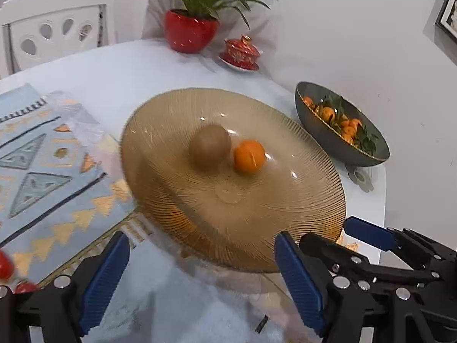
Prompt: Which is at a greater distance from the camera, the orange at <249, 155> or the red potted plant at <191, 31>?
Response: red potted plant

Prompt: check: width of the orange at <249, 155> < 7 centimetres?
Response: yes

Prompt: Report the depth value at the patterned mat at <10, 166>. Give it in centimeters. Round it. Just the number.
Response: 22

Prompt: The red lidded cup at <241, 50> vs the brown kiwi-like fruit at <210, 147>, which is nearer the lens?
Response: brown kiwi-like fruit

